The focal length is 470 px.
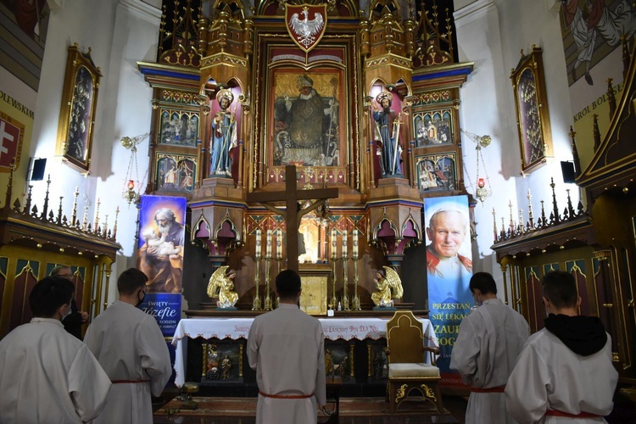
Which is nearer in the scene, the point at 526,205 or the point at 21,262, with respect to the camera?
the point at 21,262

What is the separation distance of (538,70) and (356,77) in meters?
3.79

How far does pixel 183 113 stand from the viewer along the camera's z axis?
10.4 m

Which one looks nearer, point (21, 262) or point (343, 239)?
point (21, 262)

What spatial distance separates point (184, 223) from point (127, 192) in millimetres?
1314

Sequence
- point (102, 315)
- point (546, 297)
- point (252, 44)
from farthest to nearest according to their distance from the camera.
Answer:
1. point (252, 44)
2. point (102, 315)
3. point (546, 297)

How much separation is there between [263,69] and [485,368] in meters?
8.67

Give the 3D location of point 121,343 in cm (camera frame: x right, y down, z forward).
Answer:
(-147, 98, 348)

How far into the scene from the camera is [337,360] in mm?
7621

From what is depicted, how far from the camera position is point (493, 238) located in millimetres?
9531

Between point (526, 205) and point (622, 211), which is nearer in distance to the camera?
point (622, 211)

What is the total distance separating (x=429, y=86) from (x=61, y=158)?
754 cm

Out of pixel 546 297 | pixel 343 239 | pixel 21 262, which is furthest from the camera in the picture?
pixel 343 239

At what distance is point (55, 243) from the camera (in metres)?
6.68

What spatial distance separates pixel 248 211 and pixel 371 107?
11.2 ft

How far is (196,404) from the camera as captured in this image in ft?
21.5

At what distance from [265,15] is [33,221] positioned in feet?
23.4

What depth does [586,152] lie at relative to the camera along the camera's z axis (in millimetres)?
6938

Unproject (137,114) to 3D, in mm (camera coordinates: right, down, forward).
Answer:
(-3931, -2118, 10172)

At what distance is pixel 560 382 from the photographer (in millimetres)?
2586

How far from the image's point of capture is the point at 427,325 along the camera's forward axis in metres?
7.37

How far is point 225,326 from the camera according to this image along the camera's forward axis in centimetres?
734

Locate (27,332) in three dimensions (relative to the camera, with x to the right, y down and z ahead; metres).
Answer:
(-1.56, 0.65, 2.50)
